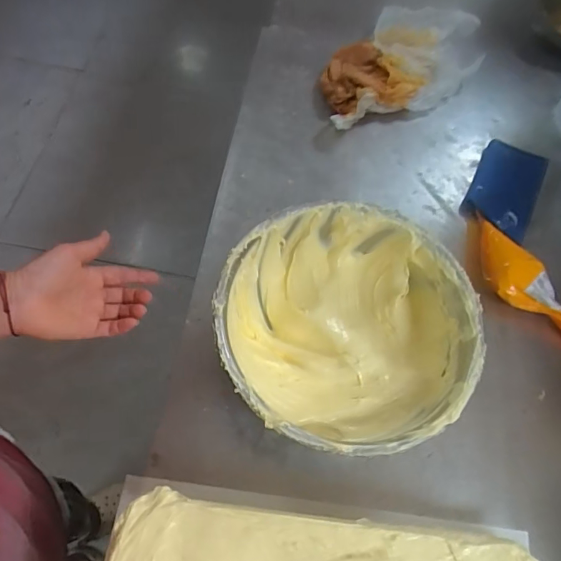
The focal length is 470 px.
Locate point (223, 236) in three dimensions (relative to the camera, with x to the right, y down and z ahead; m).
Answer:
(-0.071, -0.056, 0.592)

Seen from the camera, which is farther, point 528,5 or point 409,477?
point 528,5

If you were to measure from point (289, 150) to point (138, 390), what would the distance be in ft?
2.780

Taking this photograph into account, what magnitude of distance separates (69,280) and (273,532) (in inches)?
11.00

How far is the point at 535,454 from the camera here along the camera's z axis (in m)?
0.509

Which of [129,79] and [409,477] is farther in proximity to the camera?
[129,79]

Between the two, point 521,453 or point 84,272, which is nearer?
point 84,272

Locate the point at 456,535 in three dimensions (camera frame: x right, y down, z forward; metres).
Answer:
(0.148, 0.215, 0.385)

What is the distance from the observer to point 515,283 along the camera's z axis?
55.2 cm

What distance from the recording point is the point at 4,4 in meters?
1.397

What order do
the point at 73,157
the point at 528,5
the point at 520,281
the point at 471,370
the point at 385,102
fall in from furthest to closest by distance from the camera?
the point at 73,157
the point at 528,5
the point at 385,102
the point at 520,281
the point at 471,370

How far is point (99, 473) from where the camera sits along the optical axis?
3.529 ft

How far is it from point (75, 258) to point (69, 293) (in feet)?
0.104

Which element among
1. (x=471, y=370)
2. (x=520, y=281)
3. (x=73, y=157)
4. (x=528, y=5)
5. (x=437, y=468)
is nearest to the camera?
(x=471, y=370)

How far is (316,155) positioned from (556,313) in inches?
14.53

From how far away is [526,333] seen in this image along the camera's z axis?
1.815ft

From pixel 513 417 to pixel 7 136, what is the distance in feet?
4.833

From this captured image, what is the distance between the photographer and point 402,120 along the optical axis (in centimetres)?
68.0

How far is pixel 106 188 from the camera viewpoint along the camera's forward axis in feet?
4.570

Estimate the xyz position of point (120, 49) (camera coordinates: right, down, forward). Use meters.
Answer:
(-0.509, -0.735, 1.515)

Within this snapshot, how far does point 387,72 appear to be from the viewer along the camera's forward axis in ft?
2.220

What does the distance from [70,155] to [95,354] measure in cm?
58.9

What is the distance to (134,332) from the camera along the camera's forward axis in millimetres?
1333
